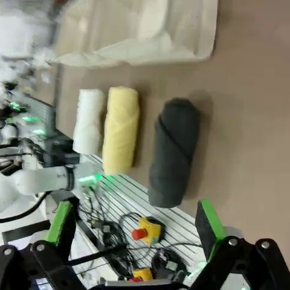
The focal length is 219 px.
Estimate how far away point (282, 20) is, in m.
0.258
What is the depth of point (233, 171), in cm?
36.1
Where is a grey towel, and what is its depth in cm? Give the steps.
Pixel: (175, 151)
Edges: (168, 208), (180, 98)
Size in the image = sqrt((180 - 168)^2 + (208 - 98)^2) = 111 px
True size: about 21.0 cm
Distance from the camera = focal length * true size / size in the image = 219 * 21.0 / 111 = 41.4 cm
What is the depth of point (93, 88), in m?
0.766
